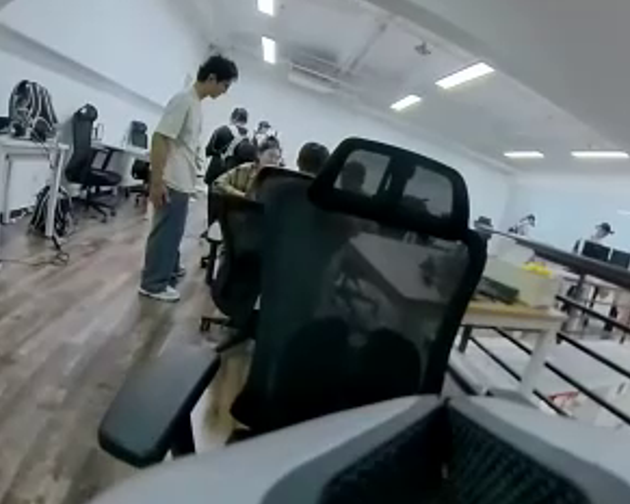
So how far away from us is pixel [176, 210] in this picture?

216.3 centimeters

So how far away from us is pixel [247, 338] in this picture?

185.5 centimeters

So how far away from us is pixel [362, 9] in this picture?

371.7 centimeters

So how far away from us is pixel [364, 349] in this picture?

72.5 centimeters

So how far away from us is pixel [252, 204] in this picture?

123.5 centimeters

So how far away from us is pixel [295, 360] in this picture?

72.9 centimeters

